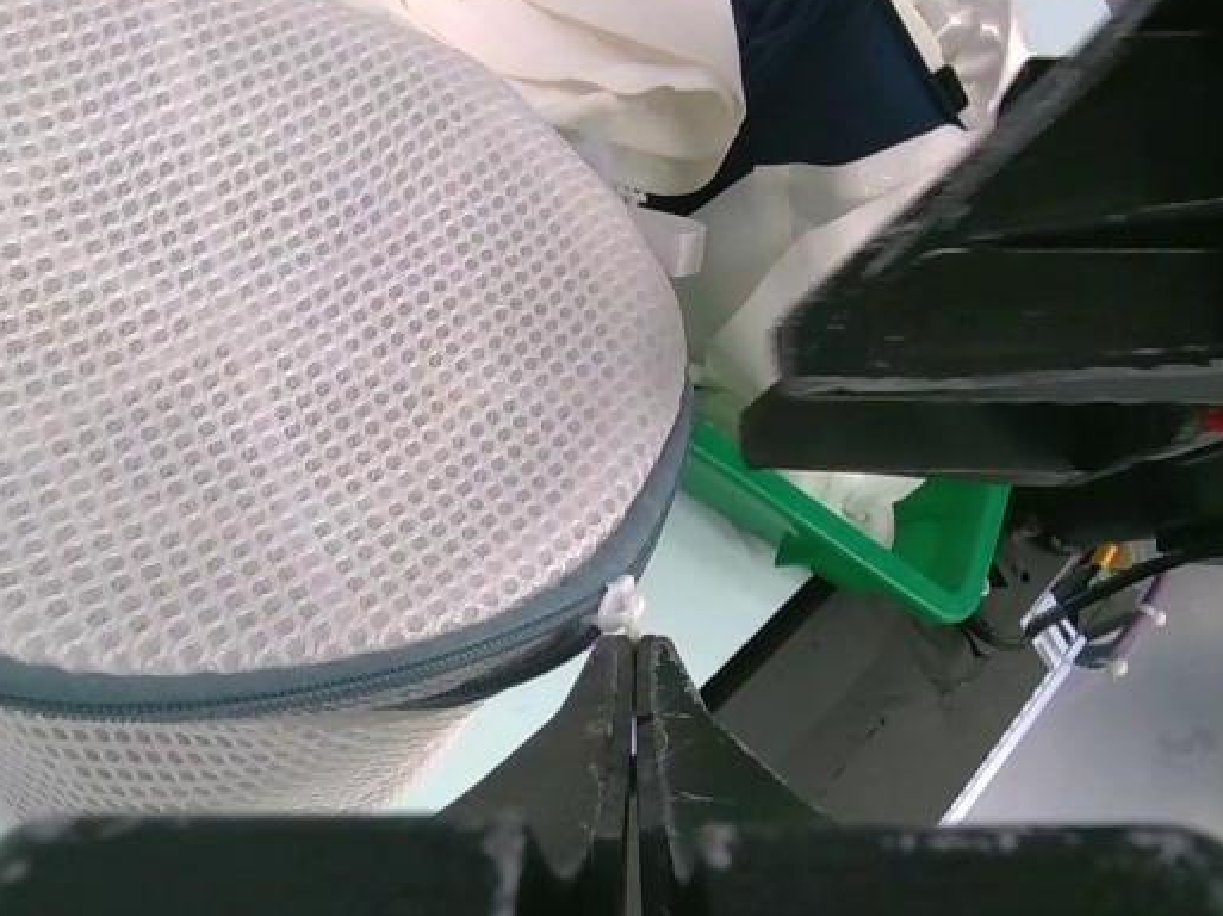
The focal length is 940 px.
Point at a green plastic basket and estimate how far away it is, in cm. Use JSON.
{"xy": [935, 568], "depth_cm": 37.3}
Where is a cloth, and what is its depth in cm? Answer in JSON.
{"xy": [618, 51], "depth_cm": 27.1}
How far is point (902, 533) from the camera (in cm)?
40.2
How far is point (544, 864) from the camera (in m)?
0.04
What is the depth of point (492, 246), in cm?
17.1
